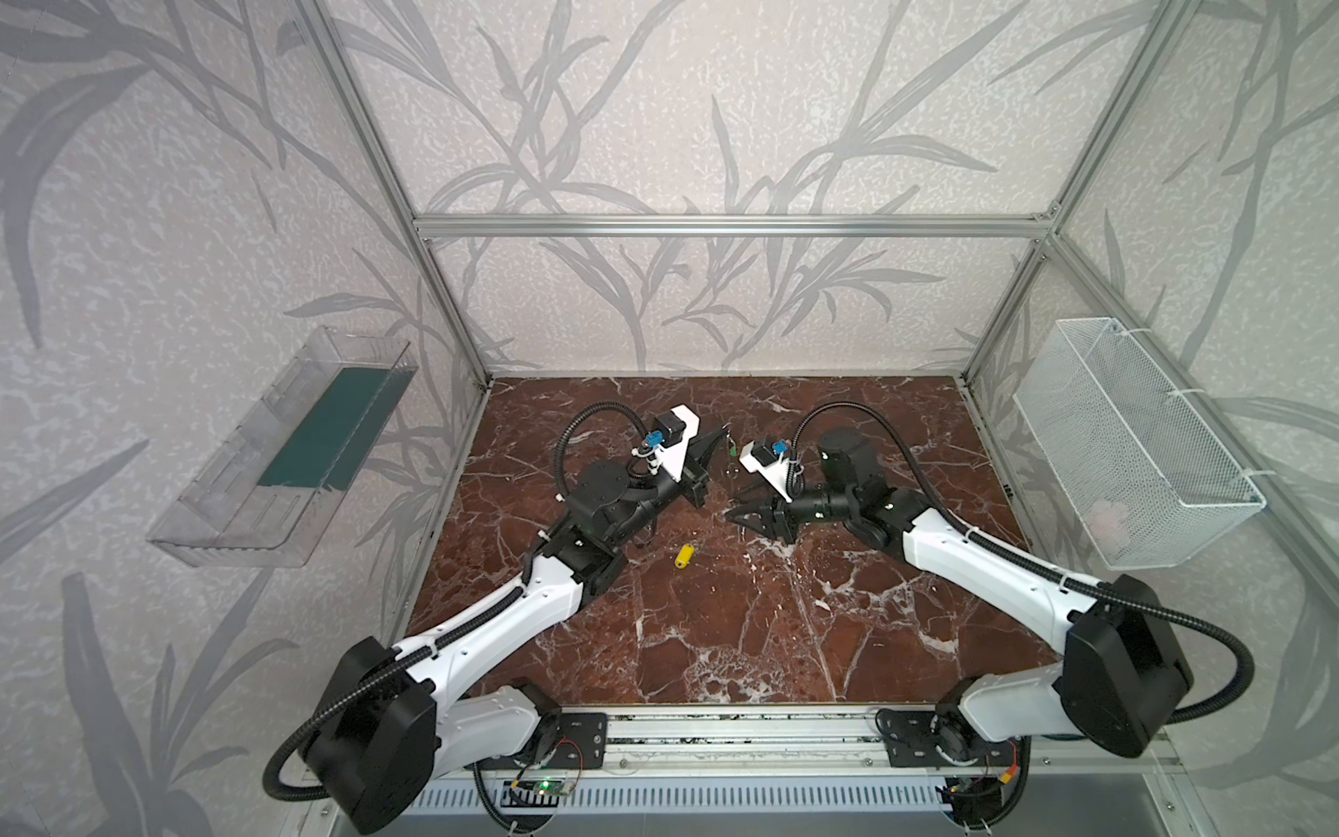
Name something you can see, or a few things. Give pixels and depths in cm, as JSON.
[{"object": "white wire mesh basket", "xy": [1139, 496], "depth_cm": 78.2}, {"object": "aluminium mounting rail", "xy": [683, 742], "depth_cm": 76.9}, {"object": "pink object in basket", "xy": [1110, 525], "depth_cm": 74.5}, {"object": "green circuit board", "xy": [545, 785], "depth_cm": 72.0}]
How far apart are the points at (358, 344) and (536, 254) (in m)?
0.36
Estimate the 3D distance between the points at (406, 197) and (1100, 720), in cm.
118.7
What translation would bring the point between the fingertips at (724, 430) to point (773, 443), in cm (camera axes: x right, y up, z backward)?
6.5, -1.7, 2.1
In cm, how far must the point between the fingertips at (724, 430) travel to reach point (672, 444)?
12.7
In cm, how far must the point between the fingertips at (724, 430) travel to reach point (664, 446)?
13.3
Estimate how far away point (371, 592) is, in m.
0.88
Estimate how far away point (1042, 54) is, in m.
0.78
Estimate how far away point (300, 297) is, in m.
0.72
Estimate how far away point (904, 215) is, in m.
0.98
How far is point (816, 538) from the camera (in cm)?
97.2
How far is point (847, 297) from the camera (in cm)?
112.6
